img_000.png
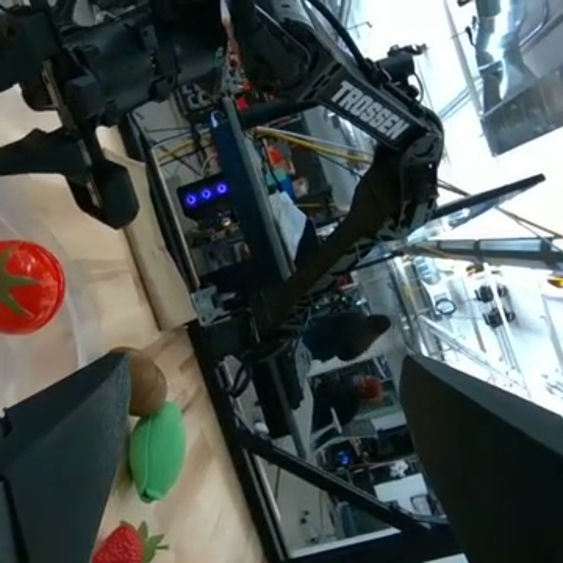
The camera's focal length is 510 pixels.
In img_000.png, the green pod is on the left.
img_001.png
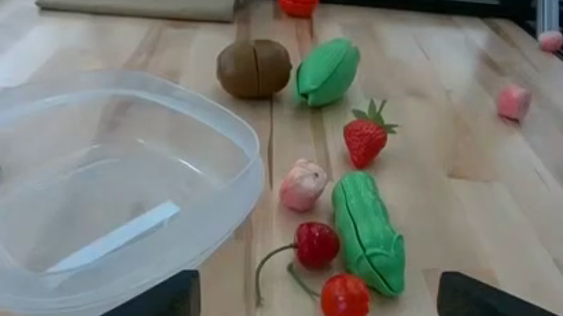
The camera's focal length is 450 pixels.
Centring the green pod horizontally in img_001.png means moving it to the left.
